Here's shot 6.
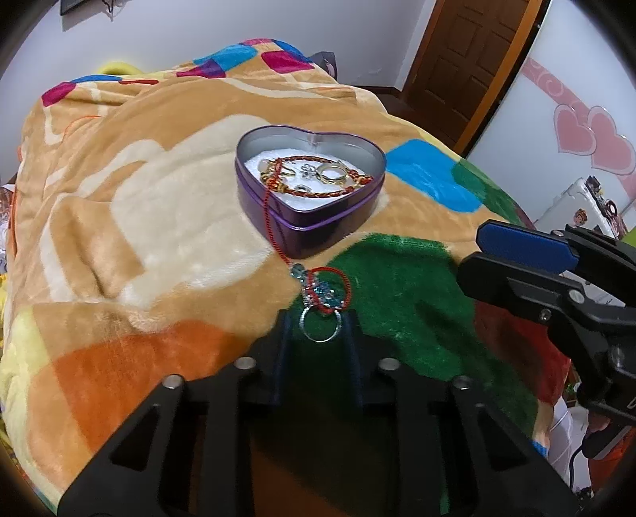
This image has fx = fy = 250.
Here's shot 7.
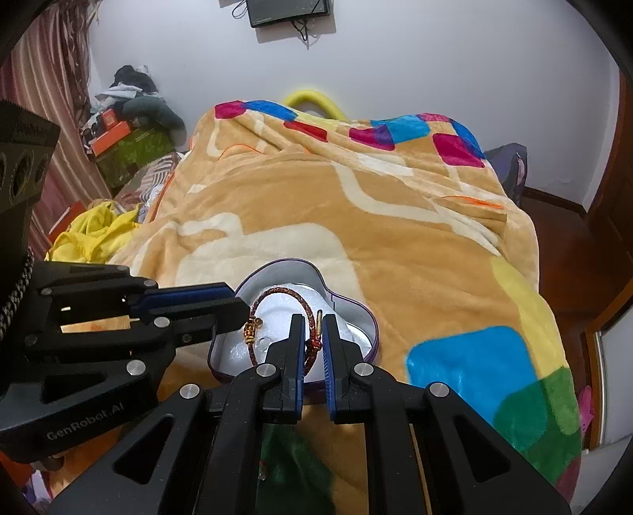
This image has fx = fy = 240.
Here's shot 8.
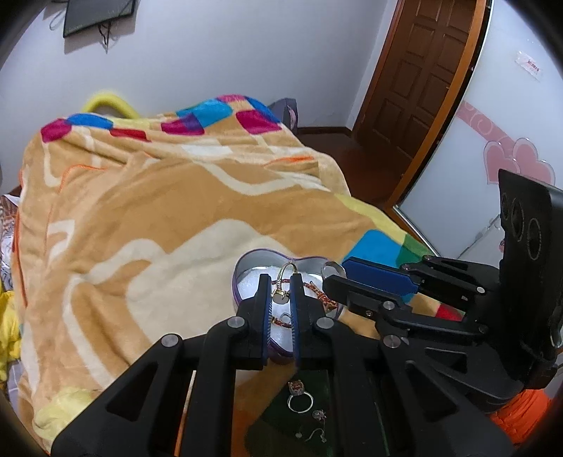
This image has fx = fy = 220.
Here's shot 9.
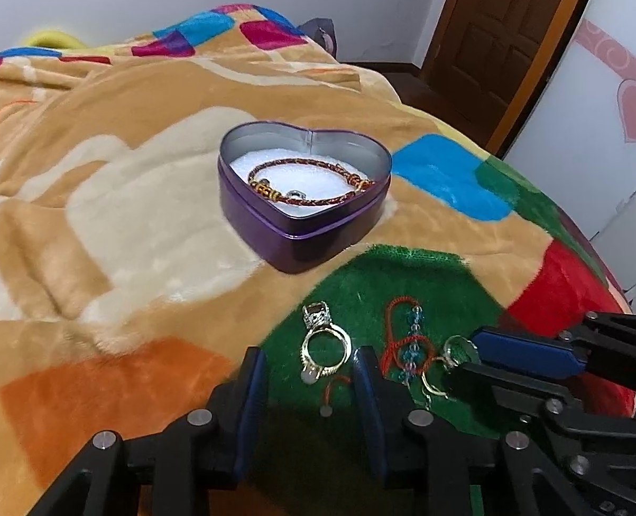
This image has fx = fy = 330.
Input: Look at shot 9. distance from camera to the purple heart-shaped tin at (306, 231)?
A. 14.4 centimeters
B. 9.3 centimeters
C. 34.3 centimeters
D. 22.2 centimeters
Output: A
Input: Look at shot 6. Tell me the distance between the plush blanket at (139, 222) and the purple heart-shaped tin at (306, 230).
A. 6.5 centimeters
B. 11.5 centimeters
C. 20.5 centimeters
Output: B
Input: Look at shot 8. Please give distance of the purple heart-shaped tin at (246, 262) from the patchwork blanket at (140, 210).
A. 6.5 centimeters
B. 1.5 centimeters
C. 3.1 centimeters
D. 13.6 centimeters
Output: D
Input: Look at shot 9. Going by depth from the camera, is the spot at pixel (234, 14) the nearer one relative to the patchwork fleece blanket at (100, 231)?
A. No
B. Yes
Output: A
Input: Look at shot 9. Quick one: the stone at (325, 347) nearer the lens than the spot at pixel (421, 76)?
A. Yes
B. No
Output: A
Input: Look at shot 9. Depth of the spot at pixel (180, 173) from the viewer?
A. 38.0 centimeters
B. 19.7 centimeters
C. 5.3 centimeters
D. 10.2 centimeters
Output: B
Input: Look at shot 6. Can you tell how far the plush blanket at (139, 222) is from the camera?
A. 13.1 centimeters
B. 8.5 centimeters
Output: A
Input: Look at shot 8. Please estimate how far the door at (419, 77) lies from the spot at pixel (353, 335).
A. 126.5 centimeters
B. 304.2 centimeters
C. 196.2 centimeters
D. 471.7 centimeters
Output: C
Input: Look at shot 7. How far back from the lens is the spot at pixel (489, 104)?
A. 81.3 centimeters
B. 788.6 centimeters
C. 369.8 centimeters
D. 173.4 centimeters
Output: A
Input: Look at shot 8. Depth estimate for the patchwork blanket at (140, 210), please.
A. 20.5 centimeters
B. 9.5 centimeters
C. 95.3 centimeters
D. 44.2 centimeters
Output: A
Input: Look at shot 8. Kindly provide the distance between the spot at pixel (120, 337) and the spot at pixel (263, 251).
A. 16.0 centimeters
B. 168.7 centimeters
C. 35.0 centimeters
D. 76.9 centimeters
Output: A
